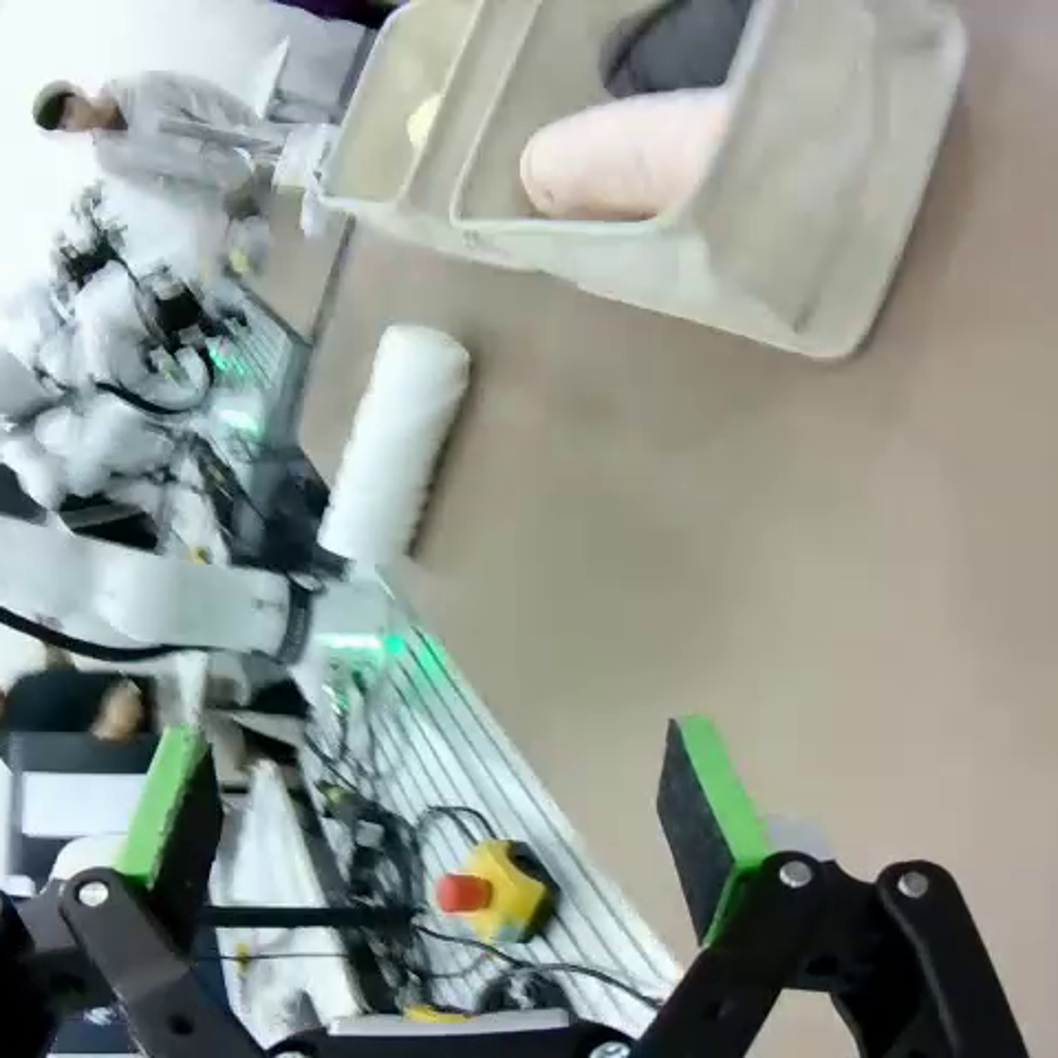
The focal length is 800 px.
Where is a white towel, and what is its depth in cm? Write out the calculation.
Pixel: (395, 441)
Opposite edges: (356, 563), (435, 330)
Apparent span = √((435 - 356)² + (563 - 330)²) = 246 px
True span ≈ 21.9 cm
Depth = focal length × true span / apparent span = 800 × 21.9 / 246 = 71.2 cm
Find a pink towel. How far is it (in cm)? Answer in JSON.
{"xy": [622, 155], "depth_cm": 42.2}
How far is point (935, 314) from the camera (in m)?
0.32
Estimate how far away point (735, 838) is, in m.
0.10
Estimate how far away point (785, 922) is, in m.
0.08
